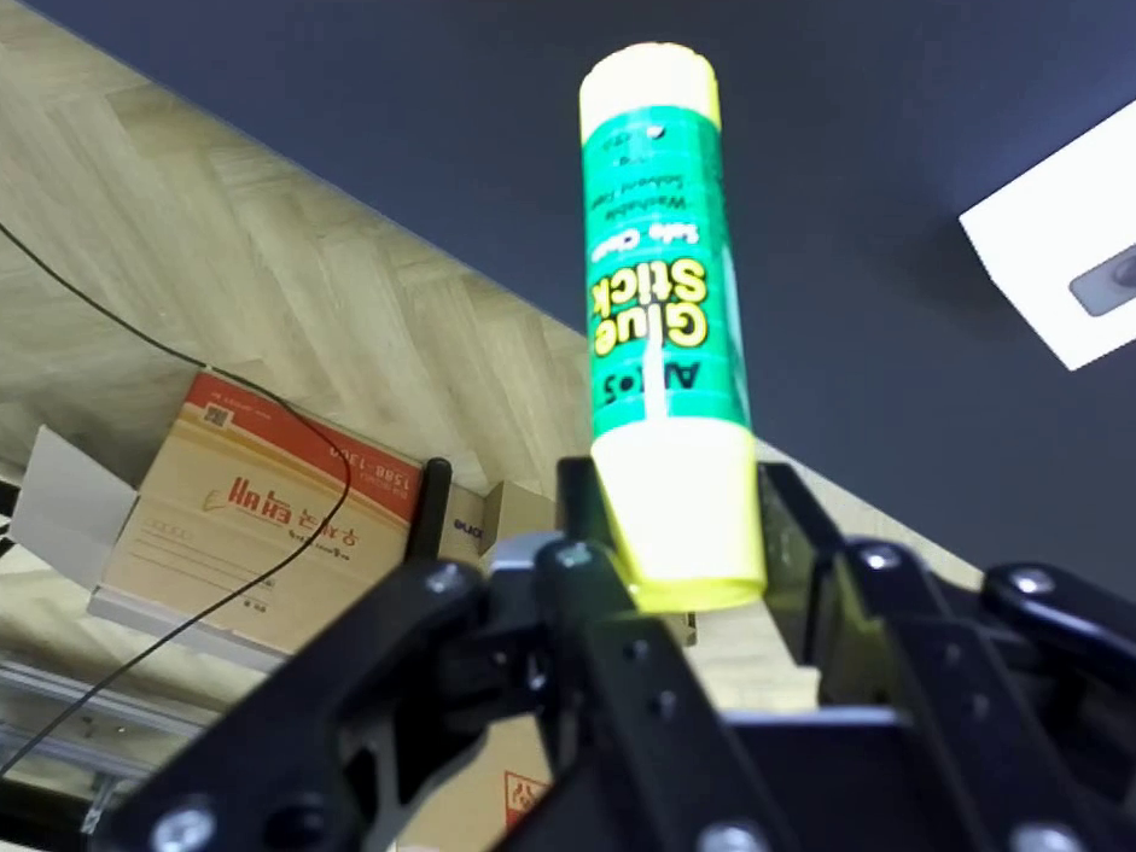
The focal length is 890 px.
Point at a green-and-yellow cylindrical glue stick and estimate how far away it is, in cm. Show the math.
Pixel: (669, 377)
Edges: (589, 333), (738, 321)
Span in the image = √((738 - 589)² + (333 - 321)²) = 149 px
Physical span ≈ 2.8 cm
Distance = focal length × physical span / span in the image = 890 × 2.8 / 149 = 16.7 cm
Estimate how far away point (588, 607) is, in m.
0.11
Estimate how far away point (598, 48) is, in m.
0.34
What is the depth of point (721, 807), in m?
0.07
